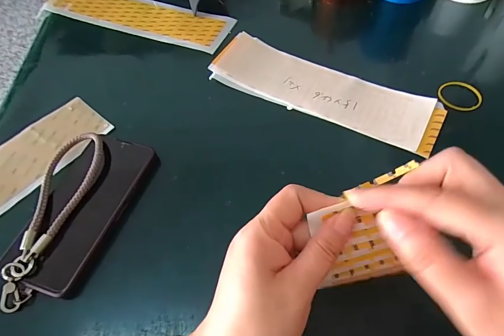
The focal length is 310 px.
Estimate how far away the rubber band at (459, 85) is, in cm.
39.2
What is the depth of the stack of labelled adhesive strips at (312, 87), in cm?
39.8
